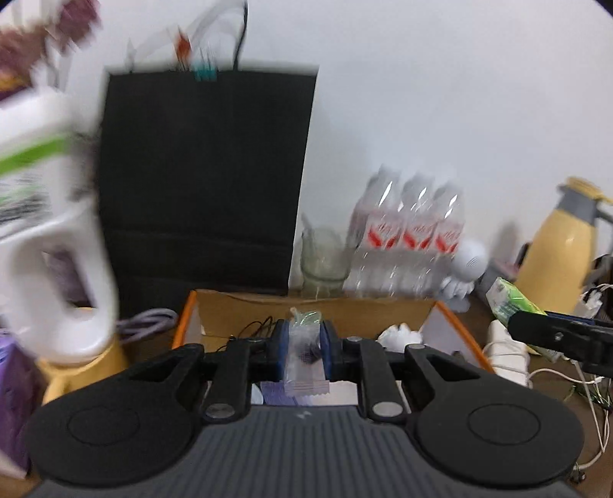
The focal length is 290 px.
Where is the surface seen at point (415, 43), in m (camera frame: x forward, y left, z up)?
(0.327, -0.170, 0.330)

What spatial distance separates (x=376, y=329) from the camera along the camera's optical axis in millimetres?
375

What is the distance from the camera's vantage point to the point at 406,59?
13.43 inches

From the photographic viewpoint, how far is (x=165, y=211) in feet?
1.000

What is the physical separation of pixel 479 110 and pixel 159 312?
58.8cm

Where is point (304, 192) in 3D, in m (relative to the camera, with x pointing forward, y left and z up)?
(0.430, 0.001, 0.099)

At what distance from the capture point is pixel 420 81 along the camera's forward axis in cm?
36.0

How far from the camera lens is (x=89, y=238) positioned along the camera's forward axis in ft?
0.598

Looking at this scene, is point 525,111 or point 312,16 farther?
point 525,111

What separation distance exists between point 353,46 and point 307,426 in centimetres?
44.2

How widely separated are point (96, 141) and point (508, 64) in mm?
672

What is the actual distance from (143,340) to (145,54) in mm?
368

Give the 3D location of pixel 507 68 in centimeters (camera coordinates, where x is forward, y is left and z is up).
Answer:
(34.4, -37.8, 35.2)

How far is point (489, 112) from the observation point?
1.274 feet

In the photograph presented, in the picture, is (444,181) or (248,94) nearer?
(248,94)

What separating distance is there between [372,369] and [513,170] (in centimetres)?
58.3

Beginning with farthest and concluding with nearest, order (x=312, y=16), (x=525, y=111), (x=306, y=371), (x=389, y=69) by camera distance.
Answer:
(x=525, y=111) → (x=389, y=69) → (x=312, y=16) → (x=306, y=371)

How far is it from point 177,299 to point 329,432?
1.124ft

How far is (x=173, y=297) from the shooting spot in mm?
346

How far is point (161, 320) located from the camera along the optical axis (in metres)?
0.327

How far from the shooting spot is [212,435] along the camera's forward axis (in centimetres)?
4.9

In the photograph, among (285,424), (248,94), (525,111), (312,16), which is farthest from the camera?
(525,111)

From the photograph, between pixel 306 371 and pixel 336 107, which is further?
pixel 336 107
